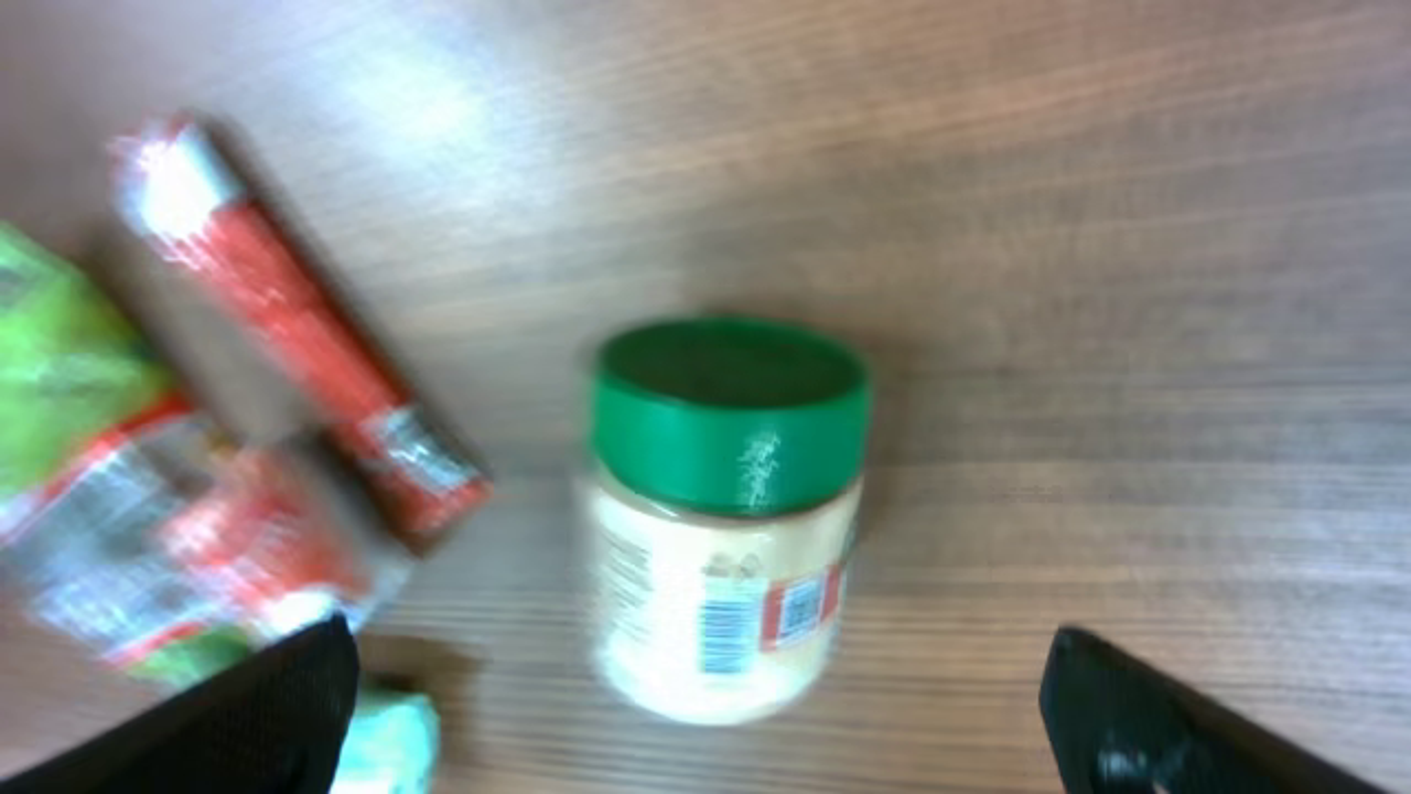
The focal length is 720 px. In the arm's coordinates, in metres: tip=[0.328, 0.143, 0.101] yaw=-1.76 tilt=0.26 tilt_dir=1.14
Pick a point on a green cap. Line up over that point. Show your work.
Green cap: at (733, 395)
Where the gripper would land: (769, 470)
Error right in the image ≈ -0.010 m
Error up in the image ≈ 0.013 m
Image right, in the arm's axes = (cos(yaw), sin(yaw)) = (cos(-1.76), sin(-1.76)) = (-0.188, -0.982)
Image up, in the arm's axes = (-sin(yaw), cos(yaw)) = (0.982, -0.188)
Move = error right × image right + error up × image up = -0.010 × (-0.188, -0.982) + 0.013 × (0.982, -0.188) = (0.015, 0.007) m
Target = tip + move = (0.328, 0.143) + (0.015, 0.007) = (0.343, 0.150) m
Distance to move = √(0.015² + 0.007²) = 0.017 m
Lined up to begin with (within 0.02 m)? 0.017 < 0.02, so yes
